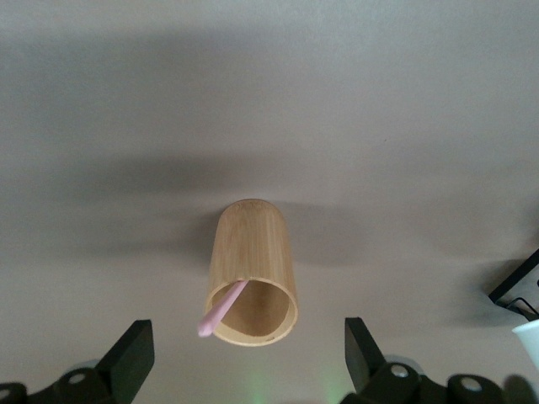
Estimate the actual length of the wooden cup at x=251, y=246.
a: 67 cm
b: 31 cm
c: 15 cm
c
What's the grasp width for the wooden cup at x=251, y=246?
a: 7 cm
b: 33 cm
c: 15 cm
a
How far back from the lens is the wooden cup at x=251, y=246?
a: 29 cm
b: 15 cm
a
